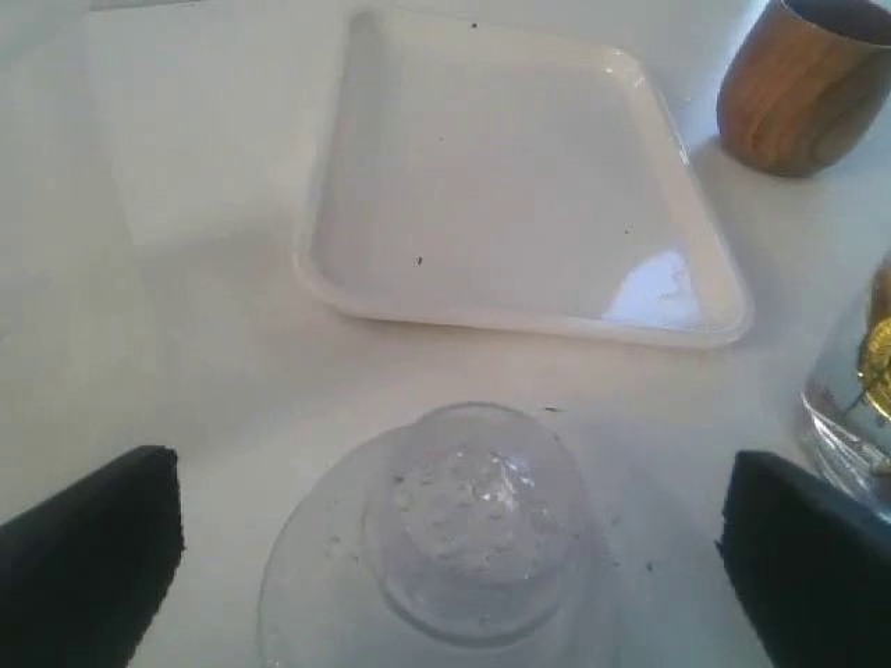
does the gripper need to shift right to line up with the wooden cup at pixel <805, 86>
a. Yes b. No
a
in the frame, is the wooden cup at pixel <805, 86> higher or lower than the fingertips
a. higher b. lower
a
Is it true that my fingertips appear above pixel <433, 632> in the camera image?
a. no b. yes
b
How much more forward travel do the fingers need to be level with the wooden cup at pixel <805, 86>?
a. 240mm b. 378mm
a
